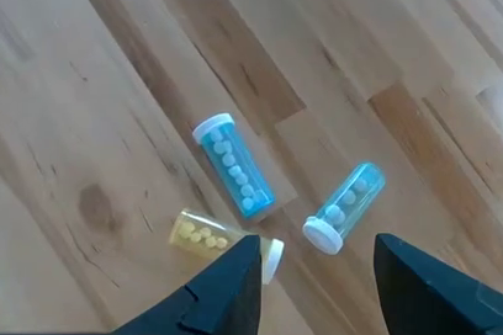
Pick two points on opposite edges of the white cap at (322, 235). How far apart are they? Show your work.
True size ≈ 2.7 cm
Edge pixels: (307, 220), (338, 251)
Apparent size = √((338 − 307)² + (251 − 220)²) = 44 px
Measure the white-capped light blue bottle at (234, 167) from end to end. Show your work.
True size ≈ 6.5 cm
Edge pixels: (208, 118), (259, 212)
Apparent size = √((259 − 208)² + (212 − 118)²) = 107 px
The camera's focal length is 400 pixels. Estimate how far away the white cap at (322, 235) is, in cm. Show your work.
Distance = focal length × true size / apparent size = 400 × 2.7 / 44 = 24.5 cm
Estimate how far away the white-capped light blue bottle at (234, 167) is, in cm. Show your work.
Distance = focal length × true size / apparent size = 400 × 6.5 / 107 = 24.3 cm
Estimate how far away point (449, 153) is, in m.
0.308
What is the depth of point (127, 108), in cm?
25.4
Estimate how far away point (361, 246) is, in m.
0.267
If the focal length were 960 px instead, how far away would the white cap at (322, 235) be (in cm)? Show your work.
Distance = focal length × true size / apparent size = 960 × 2.7 / 44 = 58.9 cm
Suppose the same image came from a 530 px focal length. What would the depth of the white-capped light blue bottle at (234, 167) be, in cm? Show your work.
Distance = focal length × true size / apparent size = 530 × 6.5 / 107 = 32.2 cm
